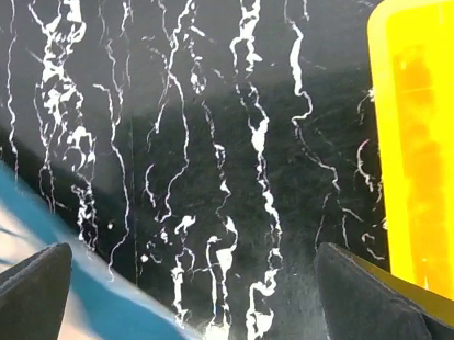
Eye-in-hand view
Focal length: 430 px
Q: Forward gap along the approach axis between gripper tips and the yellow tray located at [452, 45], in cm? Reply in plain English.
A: To be level with the yellow tray located at [452, 45], the gripper must still advance 20.2 cm.
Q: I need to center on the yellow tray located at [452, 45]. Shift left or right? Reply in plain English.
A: The side of the gripper that the yellow tray located at [452, 45] is on is the right.
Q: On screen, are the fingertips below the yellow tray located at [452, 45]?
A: Yes.
